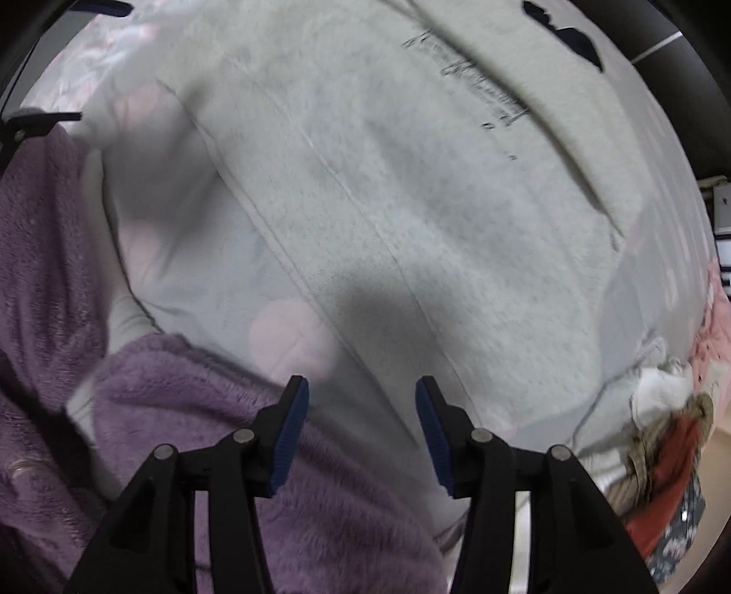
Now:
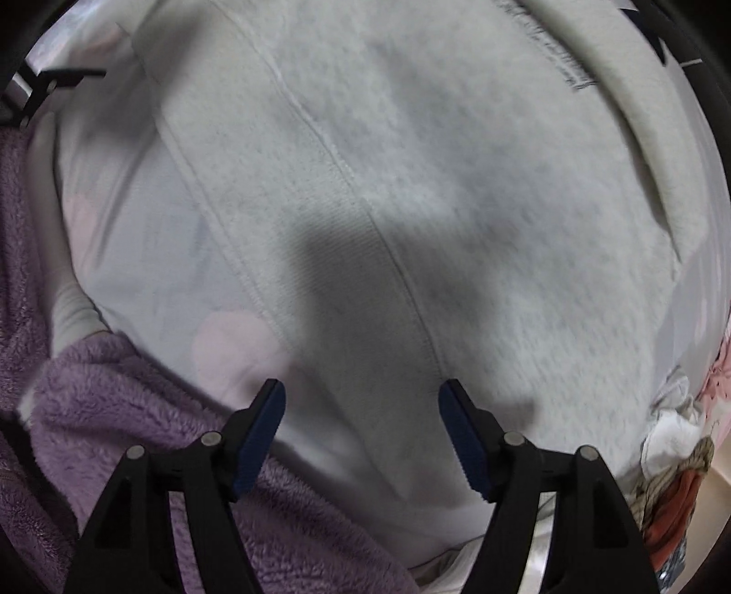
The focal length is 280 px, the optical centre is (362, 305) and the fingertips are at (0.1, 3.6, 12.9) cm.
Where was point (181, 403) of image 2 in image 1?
[234, 379]
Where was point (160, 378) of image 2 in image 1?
[212, 364]
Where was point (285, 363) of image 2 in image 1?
[324, 332]
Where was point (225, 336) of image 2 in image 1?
[278, 319]
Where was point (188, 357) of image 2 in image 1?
[246, 338]
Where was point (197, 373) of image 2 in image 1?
[253, 351]
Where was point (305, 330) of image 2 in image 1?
[338, 305]
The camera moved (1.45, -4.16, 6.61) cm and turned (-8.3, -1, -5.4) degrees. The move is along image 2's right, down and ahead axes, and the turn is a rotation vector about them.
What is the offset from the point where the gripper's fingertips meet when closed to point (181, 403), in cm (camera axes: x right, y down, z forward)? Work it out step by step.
Same point in image 1: (234, 379)
Lens distortion: too large to triangulate
Estimated depth ~ 13.6 cm
Right of the camera ~ -10.9 cm
Down from the camera ~ 5.9 cm
Offset = (right, down, depth) - fingertips = (-10.9, 5.9, 13.6) - (0.1, 3.6, 12.9) = (-11.0, 2.3, 0.7) cm
Between the fingers? no
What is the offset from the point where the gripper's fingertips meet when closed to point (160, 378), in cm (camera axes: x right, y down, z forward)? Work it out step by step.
Same point in image 1: (212, 364)
Lens distortion: too large to triangulate
Estimated depth ~ 13.6 cm
Right of the camera ~ -12.5 cm
Down from the camera ~ 4.5 cm
Offset = (right, down, depth) - fingertips = (-12.5, 4.5, 13.6) - (0.1, 3.6, 12.9) = (-12.6, 0.9, 0.7) cm
Between the fingers? no
